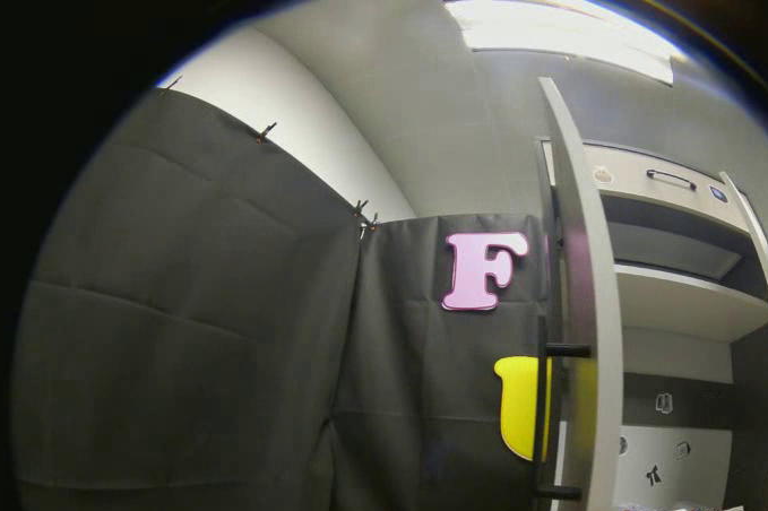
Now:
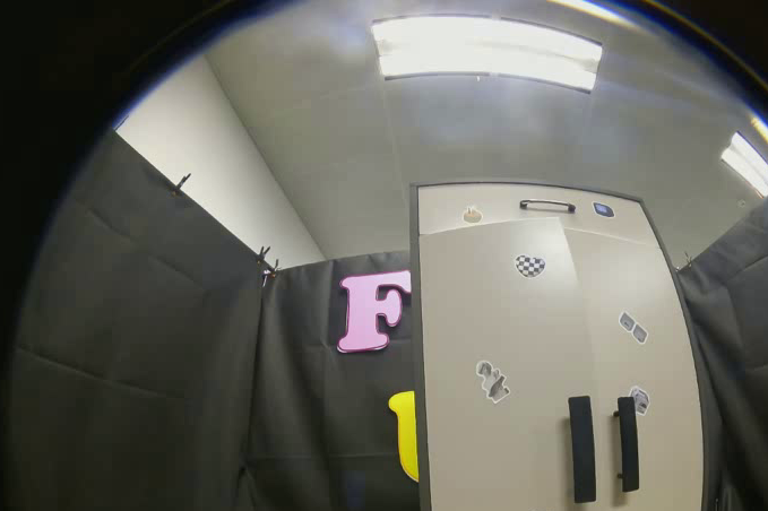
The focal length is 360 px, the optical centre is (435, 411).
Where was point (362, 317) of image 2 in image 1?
[470, 275]
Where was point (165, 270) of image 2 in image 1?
[257, 216]
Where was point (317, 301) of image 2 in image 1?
[421, 256]
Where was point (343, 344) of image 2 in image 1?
[448, 301]
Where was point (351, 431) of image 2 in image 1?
[450, 392]
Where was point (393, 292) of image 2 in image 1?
[503, 253]
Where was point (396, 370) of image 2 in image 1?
[503, 333]
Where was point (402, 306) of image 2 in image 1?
[513, 268]
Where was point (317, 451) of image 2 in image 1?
[408, 409]
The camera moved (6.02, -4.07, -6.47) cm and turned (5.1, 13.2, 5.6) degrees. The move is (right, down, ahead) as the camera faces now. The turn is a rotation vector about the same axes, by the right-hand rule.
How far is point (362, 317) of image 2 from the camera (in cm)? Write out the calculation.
Match in image 1: (470, 275)
Lens distortion: too large to triangulate
Estimated depth ≈ 133.3 cm
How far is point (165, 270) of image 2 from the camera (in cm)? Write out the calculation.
Match in image 1: (257, 216)
Lens distortion: too large to triangulate
Estimated depth ≈ 86.8 cm
